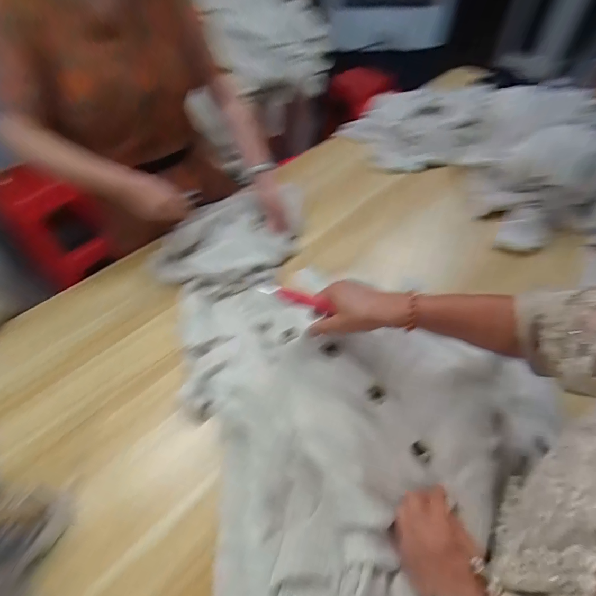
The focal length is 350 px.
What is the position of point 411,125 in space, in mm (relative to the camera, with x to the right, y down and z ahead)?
(374, -570, 1149)

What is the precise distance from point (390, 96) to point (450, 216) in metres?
0.597

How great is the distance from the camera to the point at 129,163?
0.790 m

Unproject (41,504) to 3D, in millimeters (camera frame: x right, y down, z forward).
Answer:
(-398, 320, 537)

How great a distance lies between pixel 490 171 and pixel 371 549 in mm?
948

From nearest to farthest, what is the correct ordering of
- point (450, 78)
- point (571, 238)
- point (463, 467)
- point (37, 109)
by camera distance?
point (463, 467), point (37, 109), point (571, 238), point (450, 78)

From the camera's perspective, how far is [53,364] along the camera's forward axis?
2.375ft

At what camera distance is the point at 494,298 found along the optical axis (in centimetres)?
42.2

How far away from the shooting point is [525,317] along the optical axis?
0.390 meters

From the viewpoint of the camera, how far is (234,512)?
1.590 ft

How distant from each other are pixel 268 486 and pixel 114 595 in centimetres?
28.5

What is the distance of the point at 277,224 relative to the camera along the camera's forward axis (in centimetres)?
86.0

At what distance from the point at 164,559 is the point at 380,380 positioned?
42.6cm

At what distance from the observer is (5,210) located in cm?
150.3

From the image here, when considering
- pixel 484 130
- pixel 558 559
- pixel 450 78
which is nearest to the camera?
pixel 558 559

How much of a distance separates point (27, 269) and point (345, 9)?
210.2 cm

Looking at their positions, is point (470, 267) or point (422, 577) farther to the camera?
point (470, 267)

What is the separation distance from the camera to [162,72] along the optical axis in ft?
2.331

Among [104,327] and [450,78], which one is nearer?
[104,327]

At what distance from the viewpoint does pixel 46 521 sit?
532 millimetres

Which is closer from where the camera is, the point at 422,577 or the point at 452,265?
the point at 422,577

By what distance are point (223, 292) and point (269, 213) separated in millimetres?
226

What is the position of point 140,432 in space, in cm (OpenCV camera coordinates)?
(-28.2, 24.0, 62.0)
